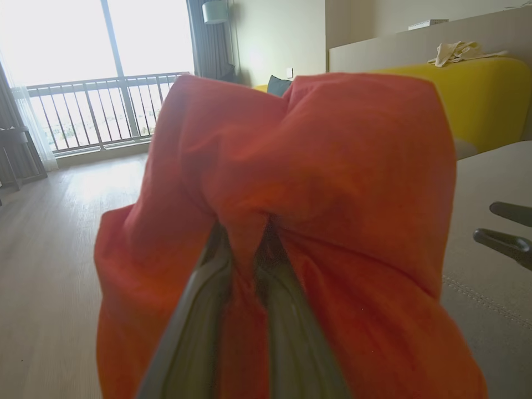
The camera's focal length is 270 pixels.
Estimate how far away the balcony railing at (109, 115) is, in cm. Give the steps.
Actual size: about 71.8 cm
Endpoints: (106, 78), (112, 144)
Size in pixels = sqrt((112 - 106)^2 + (144 - 78)^2) = 66 px
Distance from the camera = focal length * actual size / size in pixels = 270 * 71.8 / 66 = 293.7 cm
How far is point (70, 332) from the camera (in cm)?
79.4
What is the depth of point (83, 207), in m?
1.733
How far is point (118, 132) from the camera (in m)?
3.150
